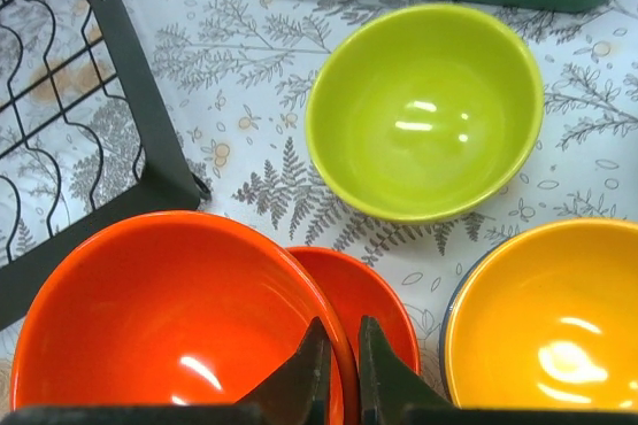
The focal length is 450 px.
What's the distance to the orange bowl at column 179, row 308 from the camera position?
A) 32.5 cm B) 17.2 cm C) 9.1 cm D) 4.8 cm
B)
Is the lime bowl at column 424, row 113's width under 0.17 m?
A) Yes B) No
A)
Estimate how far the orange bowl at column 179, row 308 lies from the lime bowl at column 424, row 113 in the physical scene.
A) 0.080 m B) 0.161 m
B)
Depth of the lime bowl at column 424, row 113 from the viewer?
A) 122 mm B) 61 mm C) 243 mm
C)
